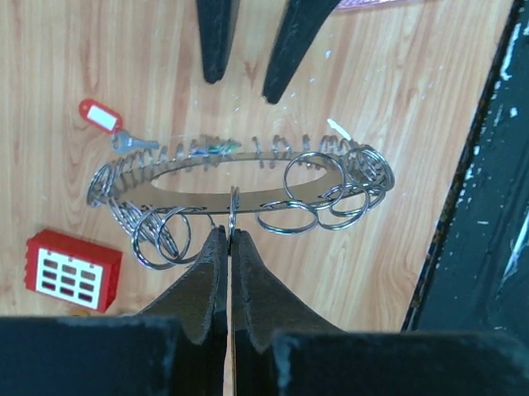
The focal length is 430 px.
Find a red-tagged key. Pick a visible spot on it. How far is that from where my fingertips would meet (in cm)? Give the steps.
Where the fingertips would meet: at (230, 236), depth ≈ 14.9 cm
Red-tagged key: at (95, 112), depth ≈ 43.0 cm
Forward = object depth − fingertip depth = 43.0 − 14.9 = 28.1 cm
Right of the fingertips ≈ -13.9 cm
Down from the fingertips ≈ -9.2 cm
Total distance = √(forward² + right² + down²) = √(28.1² + (-13.9)² + (-9.2)²) = 32.7 cm
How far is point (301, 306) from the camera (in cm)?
8.4
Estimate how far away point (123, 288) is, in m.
0.494
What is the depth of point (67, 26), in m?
0.411
